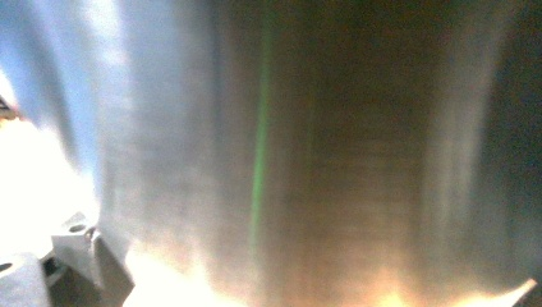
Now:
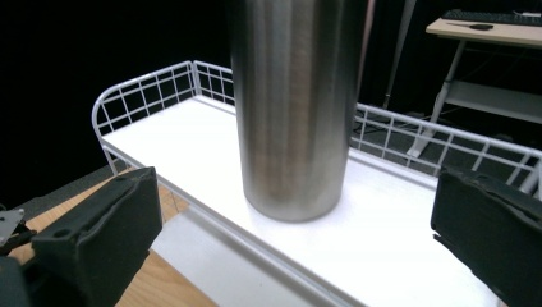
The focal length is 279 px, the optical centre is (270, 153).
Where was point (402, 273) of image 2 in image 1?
out of view
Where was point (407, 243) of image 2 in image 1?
out of view
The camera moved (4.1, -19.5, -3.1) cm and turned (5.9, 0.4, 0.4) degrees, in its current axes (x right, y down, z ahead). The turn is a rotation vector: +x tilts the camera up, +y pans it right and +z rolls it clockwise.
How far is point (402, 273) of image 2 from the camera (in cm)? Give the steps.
Same point in image 1: out of view, so can't triangulate
Depth by eye ≈ 18.6 cm
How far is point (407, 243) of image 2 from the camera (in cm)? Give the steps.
Same point in image 1: out of view, so can't triangulate
Depth by eye ≈ 20.6 cm
